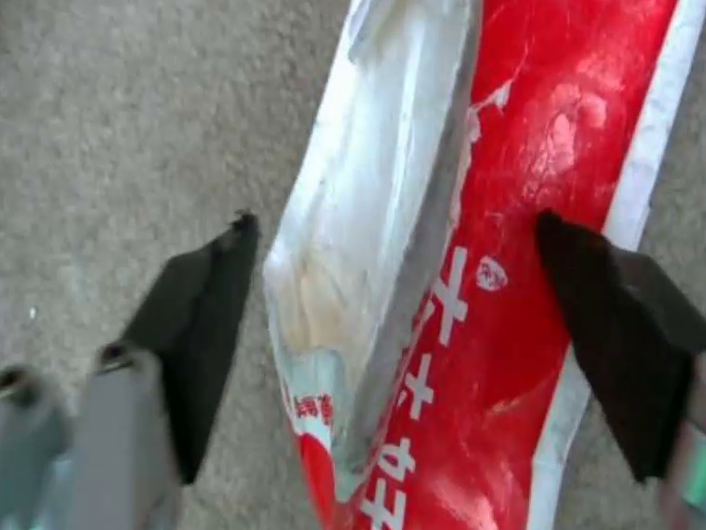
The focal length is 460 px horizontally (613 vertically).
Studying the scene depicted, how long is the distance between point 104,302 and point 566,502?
157mm

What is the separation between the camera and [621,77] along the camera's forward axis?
4.38 inches

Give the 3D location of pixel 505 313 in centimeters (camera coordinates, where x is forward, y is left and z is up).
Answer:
(12.2, -4.1, -1.0)

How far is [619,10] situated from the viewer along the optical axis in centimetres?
11.1

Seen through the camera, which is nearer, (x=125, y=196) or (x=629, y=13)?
(x=629, y=13)

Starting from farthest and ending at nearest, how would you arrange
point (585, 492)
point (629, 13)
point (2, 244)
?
point (2, 244) > point (585, 492) > point (629, 13)

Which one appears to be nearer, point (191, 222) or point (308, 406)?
point (308, 406)

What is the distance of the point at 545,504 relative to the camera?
121mm

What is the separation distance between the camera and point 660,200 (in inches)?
4.90

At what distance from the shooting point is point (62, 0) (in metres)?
0.150

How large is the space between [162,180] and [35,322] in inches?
2.51

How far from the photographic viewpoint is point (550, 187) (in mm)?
117

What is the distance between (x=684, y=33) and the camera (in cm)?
10.9

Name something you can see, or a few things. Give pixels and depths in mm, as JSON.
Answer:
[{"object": "packet", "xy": [544, 154], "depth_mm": 116}]

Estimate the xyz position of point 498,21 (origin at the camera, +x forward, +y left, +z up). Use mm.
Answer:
(117, -38, 48)

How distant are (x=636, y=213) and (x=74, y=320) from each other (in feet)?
0.585

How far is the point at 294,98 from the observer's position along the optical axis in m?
0.139

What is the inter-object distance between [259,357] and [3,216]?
0.102 m
